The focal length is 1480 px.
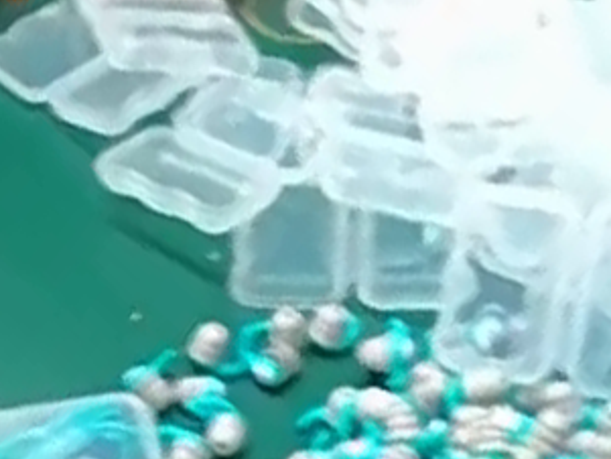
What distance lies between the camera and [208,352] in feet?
1.458

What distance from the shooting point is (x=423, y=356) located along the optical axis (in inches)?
17.61

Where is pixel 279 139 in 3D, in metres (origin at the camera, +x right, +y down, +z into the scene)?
(-0.010, -0.031, 0.521)

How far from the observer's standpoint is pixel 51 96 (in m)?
0.524

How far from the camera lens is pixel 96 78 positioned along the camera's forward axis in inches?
21.06

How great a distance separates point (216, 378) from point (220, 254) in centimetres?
5.3

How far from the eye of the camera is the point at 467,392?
42.4cm

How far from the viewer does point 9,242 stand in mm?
594

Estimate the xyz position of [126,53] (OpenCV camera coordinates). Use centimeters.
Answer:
(-6.2, -6.0, 51.2)

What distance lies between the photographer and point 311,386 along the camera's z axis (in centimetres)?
45.2

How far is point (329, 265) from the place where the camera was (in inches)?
18.86

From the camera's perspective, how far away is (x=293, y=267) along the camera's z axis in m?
0.476

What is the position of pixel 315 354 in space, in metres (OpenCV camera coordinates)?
(0.003, 0.038, 0.455)
